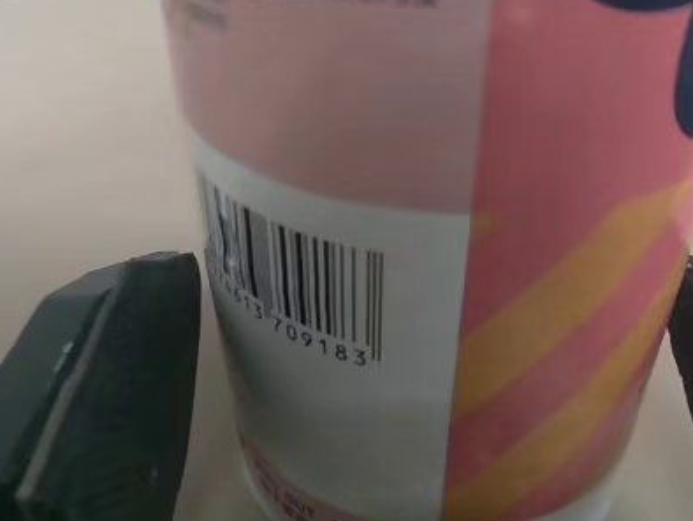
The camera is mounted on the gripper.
How far away does the spot at pixel (433,344) sit from the point where this was shot? Answer: 6.5 centimeters.
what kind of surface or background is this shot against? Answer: A plain, pale beige or off-white surface with nothing else visible on it.
The spot at pixel (252,340) from the pink tube at pixel (465,48), distance? Answer: 4.1 centimeters.
Given the spot at pixel (572,125) and the spot at pixel (252,340), return the one closer to the camera. Answer: The spot at pixel (572,125).
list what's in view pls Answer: A cylindrical container with a printed barcode, and dark gripper fingers at the left and right edges.
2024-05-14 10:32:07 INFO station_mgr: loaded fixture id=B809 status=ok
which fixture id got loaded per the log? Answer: The log shows fixture id B809 was loaded.
Find the distance between the pink tube at pixel (465,48) and the camera. Answer: 5.1 centimeters.
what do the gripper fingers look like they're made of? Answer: Black plastic or rubber, by the look of it
